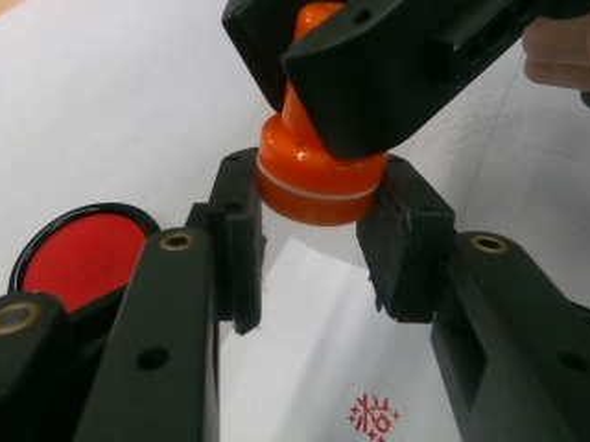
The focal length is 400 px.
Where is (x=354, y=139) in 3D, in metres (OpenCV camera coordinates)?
(0.010, -0.013, 0.065)

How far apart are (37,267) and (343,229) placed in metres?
0.136

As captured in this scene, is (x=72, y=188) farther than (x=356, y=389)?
Yes

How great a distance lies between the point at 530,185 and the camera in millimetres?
193

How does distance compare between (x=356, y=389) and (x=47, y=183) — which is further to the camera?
(x=47, y=183)

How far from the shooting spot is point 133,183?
0.209 meters

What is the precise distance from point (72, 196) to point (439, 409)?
7.75 inches

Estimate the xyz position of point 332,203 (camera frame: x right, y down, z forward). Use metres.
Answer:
(0.008, -0.004, 0.090)

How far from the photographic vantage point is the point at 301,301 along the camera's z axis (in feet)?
0.546

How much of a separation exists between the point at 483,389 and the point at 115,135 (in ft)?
0.747

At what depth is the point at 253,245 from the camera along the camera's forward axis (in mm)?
83

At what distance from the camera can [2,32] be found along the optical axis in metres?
0.307

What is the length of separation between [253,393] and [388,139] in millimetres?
116

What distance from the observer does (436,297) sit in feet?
0.286

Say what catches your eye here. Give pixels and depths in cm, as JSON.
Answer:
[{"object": "round red imprint", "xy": [373, 415], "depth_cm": 14.1}, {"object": "orange stamp", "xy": [312, 181], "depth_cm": 8.4}]

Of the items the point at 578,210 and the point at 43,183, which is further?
the point at 43,183

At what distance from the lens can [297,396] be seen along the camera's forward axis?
145mm

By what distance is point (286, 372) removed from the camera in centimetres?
15.1
